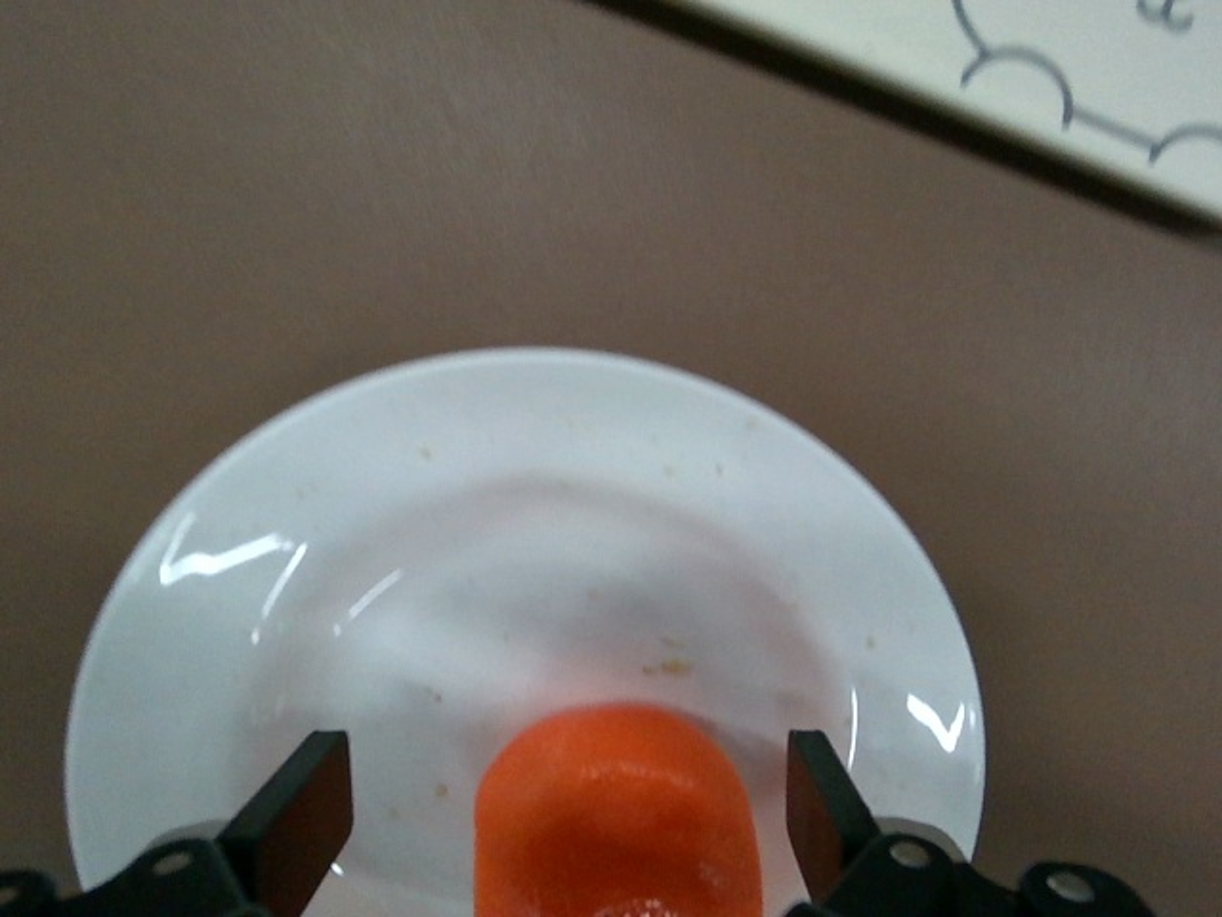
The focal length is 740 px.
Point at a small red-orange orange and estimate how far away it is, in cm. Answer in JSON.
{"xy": [615, 803], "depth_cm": 16.3}
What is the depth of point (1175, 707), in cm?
22.6
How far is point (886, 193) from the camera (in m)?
0.20
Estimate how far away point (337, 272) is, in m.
0.19
